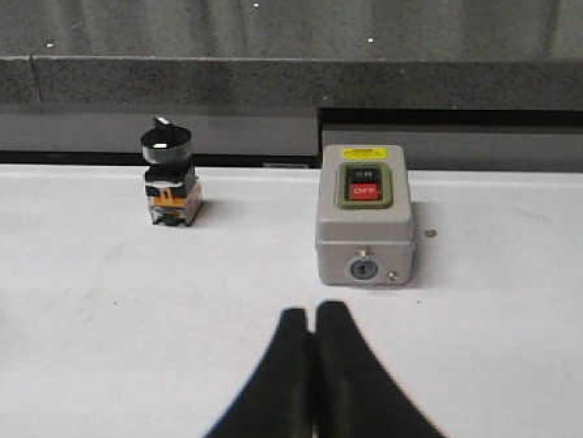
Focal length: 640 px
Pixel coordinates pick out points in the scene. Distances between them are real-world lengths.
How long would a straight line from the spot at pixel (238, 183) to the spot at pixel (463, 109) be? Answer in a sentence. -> A straight line from the spot at pixel (238, 183) to the spot at pixel (463, 109) would be 184 millimetres long.
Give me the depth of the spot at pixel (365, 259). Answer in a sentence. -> Judging by eye, the spot at pixel (365, 259) is 382 millimetres from the camera.
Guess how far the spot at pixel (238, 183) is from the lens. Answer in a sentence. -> The estimated depth of the spot at pixel (238, 183) from the camera is 515 millimetres.
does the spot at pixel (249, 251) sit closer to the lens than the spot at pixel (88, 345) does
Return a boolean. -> False
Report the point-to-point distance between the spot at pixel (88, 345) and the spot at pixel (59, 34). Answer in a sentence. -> The distance of the spot at pixel (88, 345) from the spot at pixel (59, 34) is about 304 millimetres.
